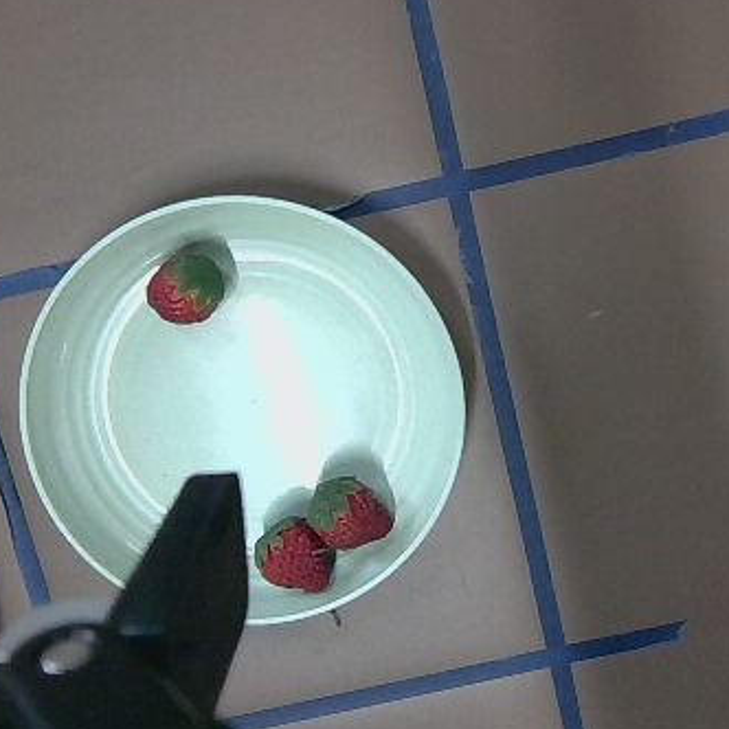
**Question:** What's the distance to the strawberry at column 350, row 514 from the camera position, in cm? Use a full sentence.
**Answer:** From the viewpoint of this photo, the strawberry at column 350, row 514 is 45.7 centimetres away.

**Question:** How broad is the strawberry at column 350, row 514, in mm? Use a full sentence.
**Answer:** A grasp on the strawberry at column 350, row 514 requires a jaw opening of about 30 millimetres.

